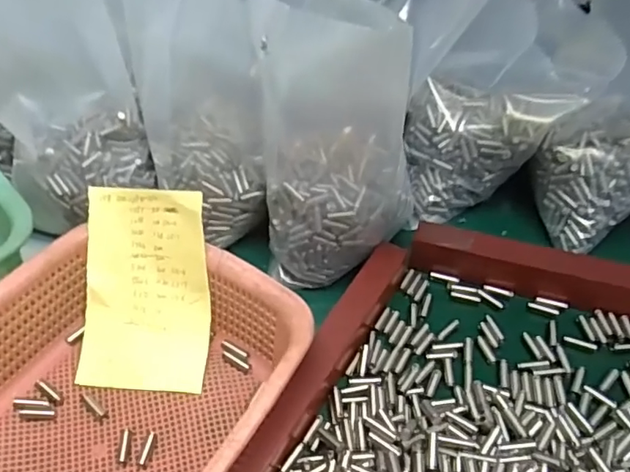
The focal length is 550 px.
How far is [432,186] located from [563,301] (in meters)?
0.154

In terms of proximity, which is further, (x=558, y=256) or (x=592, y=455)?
(x=558, y=256)

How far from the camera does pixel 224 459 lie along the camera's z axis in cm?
28.5

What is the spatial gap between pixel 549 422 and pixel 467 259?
6.08 inches

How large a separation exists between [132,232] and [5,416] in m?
0.166

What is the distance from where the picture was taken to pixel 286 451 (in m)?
0.357

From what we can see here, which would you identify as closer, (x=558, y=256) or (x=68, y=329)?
(x=68, y=329)

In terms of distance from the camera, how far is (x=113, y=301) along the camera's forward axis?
42.5 cm

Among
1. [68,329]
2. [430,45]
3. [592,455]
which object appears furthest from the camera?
[430,45]

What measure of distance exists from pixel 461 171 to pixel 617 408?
23.3 cm

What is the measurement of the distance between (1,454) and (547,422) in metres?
0.386

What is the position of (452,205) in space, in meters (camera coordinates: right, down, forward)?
(0.129, -0.023, 0.531)

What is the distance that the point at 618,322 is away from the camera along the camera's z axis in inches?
17.28

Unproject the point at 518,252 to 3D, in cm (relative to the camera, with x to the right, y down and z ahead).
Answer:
(17.3, 1.9, 47.6)

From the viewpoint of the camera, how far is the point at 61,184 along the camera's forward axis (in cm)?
46.5

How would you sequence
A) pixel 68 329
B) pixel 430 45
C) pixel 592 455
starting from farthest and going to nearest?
1. pixel 430 45
2. pixel 68 329
3. pixel 592 455

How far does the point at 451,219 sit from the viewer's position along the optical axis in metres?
0.537

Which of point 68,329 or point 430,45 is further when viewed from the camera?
point 430,45

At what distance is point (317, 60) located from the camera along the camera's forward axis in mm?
484

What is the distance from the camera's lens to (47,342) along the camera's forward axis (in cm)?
41.7

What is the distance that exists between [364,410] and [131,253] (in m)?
0.218

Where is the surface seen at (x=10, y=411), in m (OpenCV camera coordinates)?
(-0.226, 0.131, 0.379)

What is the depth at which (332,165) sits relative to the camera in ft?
1.456
